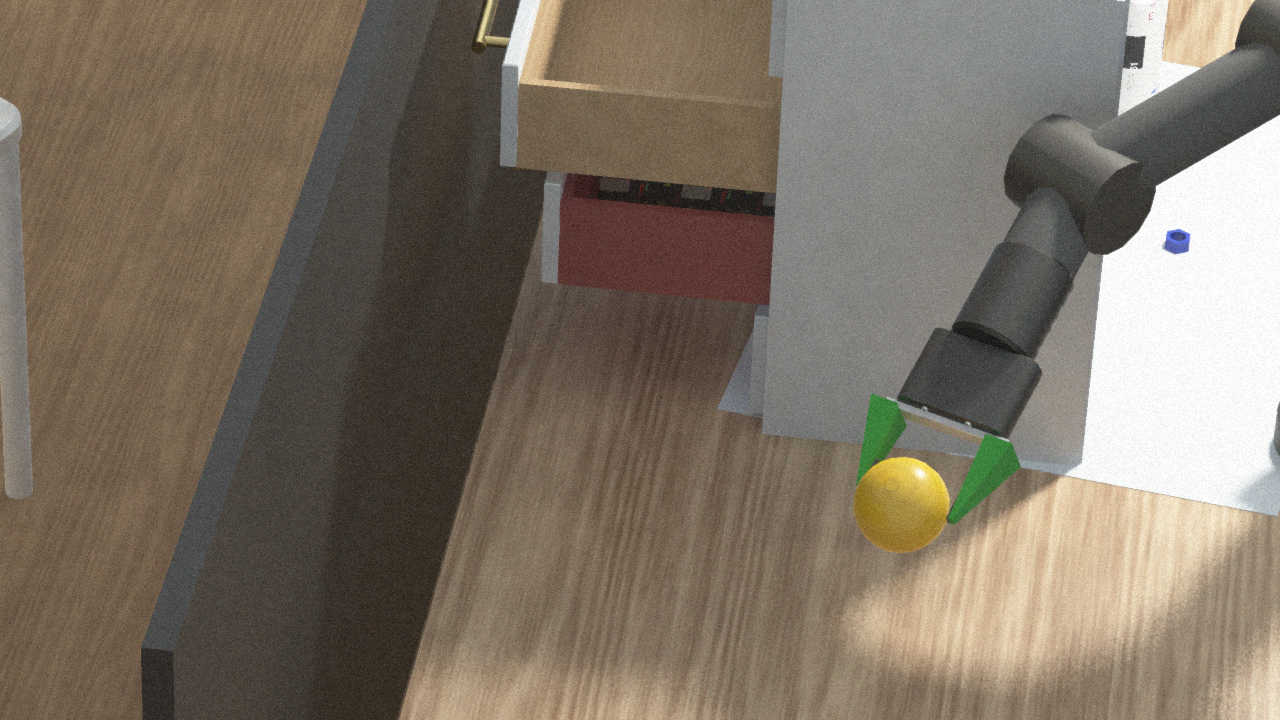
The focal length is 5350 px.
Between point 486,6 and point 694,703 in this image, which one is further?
point 486,6

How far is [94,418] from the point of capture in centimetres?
558.9

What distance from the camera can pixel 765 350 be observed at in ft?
13.093

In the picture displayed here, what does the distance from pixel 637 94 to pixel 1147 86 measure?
621 millimetres

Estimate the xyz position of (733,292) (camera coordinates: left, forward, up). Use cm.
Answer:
(-6.9, 396.6, 5.0)

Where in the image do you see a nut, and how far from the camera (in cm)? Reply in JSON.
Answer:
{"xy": [1177, 241], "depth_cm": 422.8}

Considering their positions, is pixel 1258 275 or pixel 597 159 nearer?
pixel 597 159

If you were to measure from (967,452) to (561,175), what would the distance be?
1.222 feet

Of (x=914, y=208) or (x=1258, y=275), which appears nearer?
(x=914, y=208)

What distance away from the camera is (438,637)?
3813 millimetres

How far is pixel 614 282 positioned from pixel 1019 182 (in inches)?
14.34

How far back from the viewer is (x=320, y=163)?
3659 mm

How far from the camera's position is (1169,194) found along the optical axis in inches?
169.28

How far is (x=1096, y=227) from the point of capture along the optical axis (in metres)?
3.733

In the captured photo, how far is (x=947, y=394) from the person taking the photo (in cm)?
369.2

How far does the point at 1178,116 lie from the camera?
3732 mm

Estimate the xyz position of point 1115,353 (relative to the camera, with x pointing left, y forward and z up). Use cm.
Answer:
(-36.6, 412.0, 0.5)

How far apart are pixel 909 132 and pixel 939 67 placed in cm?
6.0
